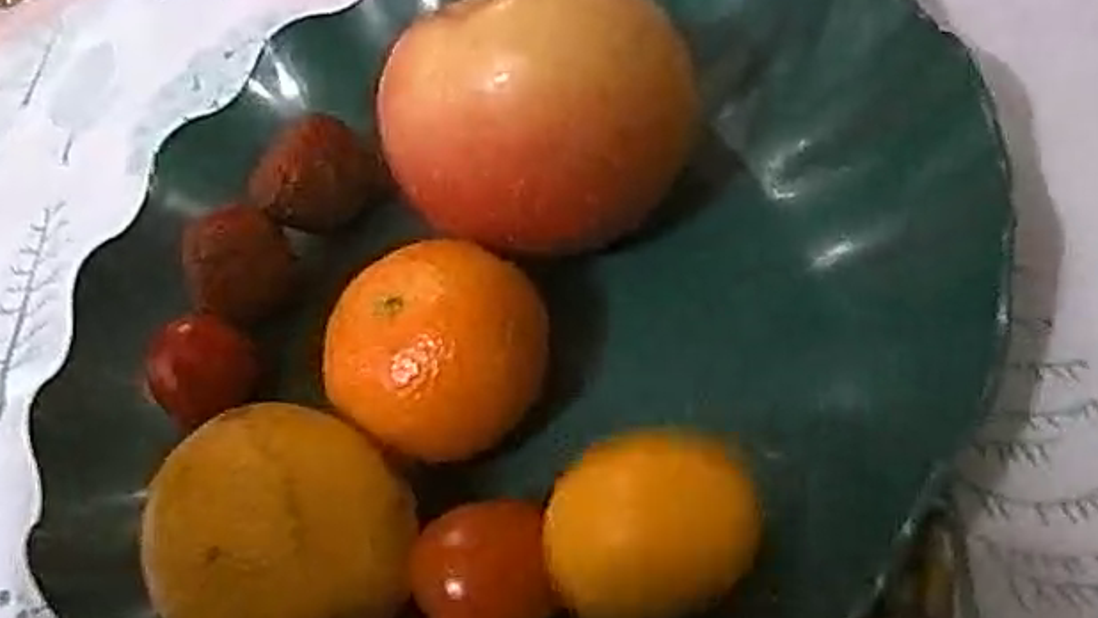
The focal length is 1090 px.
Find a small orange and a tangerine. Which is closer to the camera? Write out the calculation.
Small orange: pixel (651, 531), depth ~ 15.9 cm
Tangerine: pixel (437, 348), depth ~ 20.4 cm
Comparison: 15.9 < 20.4
Closer to the camera: small orange
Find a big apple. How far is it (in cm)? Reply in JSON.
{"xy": [539, 114], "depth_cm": 20.1}
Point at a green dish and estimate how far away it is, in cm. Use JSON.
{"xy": [926, 292], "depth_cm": 18.7}
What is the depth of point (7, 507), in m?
0.304
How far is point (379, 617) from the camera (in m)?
0.200
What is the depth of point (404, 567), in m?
0.198
